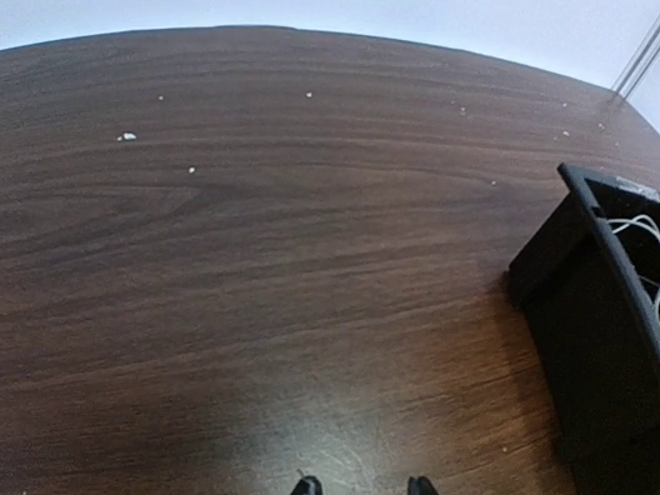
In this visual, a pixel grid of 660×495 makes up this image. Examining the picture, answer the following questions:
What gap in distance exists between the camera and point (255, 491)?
5.41 inches

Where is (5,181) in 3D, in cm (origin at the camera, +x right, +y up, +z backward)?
(-19.5, 4.3, -20.1)

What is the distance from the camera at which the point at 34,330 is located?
155 mm

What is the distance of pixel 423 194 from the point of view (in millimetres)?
264

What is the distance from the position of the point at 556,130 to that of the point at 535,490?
365 millimetres

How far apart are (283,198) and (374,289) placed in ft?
0.242

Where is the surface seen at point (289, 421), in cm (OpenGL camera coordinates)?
(-1.7, -7.0, -15.8)

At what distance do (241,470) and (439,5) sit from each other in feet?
1.670

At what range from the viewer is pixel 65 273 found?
0.579 ft

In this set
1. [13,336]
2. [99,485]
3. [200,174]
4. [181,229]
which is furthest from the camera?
[200,174]

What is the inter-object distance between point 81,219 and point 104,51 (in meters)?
0.202

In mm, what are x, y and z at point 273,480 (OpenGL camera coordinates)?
(-23, -88, -142)

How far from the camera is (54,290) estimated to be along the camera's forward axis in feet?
0.556

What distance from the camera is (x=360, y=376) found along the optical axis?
0.581ft

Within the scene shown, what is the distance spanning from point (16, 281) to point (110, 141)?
10.9 centimetres

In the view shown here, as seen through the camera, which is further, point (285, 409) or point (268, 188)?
point (268, 188)

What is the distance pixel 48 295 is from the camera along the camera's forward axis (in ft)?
0.547

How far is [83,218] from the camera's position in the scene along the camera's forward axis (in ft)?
0.649

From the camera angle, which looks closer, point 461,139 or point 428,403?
point 428,403

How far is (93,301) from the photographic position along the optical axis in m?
0.171

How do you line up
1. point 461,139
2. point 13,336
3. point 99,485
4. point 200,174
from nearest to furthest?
1. point 99,485
2. point 13,336
3. point 200,174
4. point 461,139

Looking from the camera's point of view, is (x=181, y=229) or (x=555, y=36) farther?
(x=555, y=36)

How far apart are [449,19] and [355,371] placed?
0.462 meters
